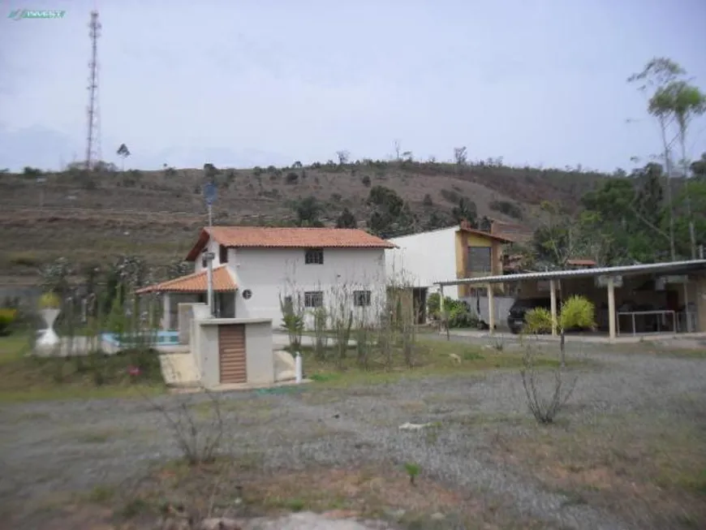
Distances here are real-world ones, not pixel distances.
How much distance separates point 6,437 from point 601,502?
768cm

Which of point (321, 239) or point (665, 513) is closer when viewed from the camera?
point (665, 513)

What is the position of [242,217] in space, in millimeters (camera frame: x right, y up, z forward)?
(-9765, 4149, 58094)

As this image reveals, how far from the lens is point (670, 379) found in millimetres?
14047

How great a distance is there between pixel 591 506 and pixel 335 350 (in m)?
13.7

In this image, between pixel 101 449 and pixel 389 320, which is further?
pixel 389 320

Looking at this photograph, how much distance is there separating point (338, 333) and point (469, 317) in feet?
59.6

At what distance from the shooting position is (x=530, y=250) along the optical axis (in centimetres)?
4703

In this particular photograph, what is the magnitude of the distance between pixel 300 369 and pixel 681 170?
30208 mm

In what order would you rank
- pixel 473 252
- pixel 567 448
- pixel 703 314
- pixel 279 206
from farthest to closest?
1. pixel 279 206
2. pixel 473 252
3. pixel 703 314
4. pixel 567 448

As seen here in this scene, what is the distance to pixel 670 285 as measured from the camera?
29562 millimetres

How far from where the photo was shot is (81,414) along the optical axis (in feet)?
37.4

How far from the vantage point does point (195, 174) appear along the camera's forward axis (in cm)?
7350

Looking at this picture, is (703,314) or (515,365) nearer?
(515,365)

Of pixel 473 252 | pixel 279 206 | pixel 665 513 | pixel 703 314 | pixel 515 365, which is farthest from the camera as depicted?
pixel 279 206

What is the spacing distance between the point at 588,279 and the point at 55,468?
95.0ft

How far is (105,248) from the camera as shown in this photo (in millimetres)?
46500

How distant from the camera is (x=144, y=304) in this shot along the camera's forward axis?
2109 centimetres

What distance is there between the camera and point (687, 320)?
87.5 feet

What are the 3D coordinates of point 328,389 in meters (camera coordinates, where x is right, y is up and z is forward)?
(-0.52, -2.63, 13.97)

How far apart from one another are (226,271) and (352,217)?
20621 millimetres

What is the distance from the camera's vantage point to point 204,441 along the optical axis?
26.1 feet

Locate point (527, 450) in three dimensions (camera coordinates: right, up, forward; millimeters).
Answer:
(1962, -2085, 7395)
